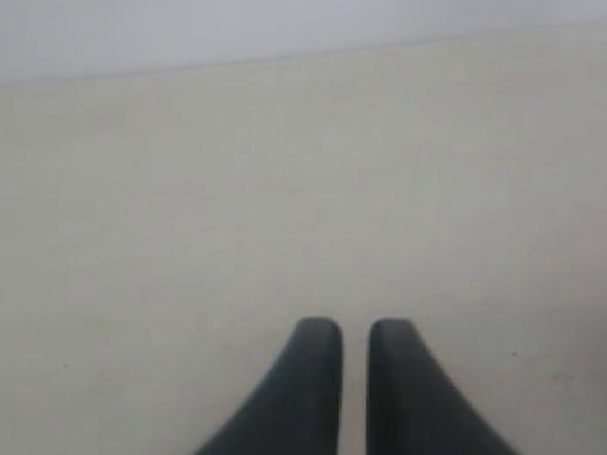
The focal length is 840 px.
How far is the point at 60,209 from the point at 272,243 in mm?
149

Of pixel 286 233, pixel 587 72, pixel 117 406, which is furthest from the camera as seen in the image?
pixel 587 72

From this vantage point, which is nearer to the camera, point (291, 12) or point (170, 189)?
point (170, 189)

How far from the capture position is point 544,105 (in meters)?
0.59

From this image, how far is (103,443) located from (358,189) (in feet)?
0.73

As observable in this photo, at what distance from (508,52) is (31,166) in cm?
37.7

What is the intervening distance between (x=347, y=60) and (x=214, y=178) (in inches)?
7.87

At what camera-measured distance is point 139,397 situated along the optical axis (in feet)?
1.30

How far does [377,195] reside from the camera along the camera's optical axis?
0.52 meters

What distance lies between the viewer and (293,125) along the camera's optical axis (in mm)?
607

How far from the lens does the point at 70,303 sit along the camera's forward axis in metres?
0.46

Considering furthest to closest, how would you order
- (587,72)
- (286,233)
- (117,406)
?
(587,72) > (286,233) > (117,406)

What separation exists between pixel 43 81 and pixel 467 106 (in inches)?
13.99

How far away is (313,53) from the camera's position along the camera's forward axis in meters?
0.71

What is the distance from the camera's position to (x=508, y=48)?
2.227 ft

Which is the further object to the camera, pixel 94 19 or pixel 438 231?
pixel 94 19

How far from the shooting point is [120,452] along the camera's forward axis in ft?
1.21

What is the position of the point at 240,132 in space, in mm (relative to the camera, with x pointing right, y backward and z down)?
(-45, -606, -68)

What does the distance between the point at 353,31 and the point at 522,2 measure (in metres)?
0.15

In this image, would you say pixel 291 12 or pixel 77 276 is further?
pixel 291 12

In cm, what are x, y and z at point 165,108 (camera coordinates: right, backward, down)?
(-10.6, -65.6, -9.2)

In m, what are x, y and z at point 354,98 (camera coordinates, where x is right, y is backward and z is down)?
(0.039, -0.633, -0.098)

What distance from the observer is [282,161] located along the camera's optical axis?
1.847ft
